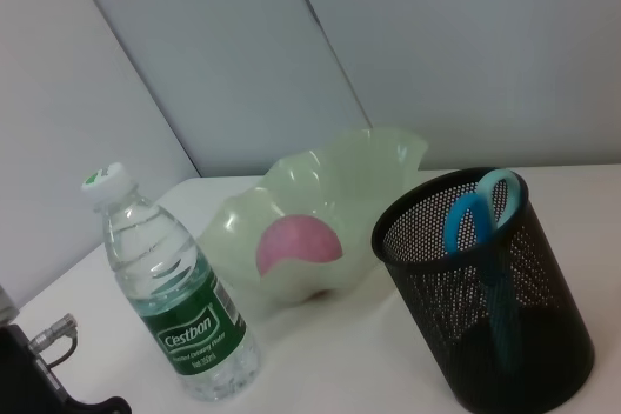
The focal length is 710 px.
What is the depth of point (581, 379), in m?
0.361
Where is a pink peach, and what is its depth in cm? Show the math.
Pixel: (296, 248)
Opposite edges: (257, 250), (335, 233)
Apparent span = √((335 - 257)² + (250 - 233)²) = 80 px
True span ≈ 6.2 cm
Distance = focal length · true span / apparent span = 710 · 6.2 / 80 = 55.0 cm
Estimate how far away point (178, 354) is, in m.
0.485
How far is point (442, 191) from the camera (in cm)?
39.7
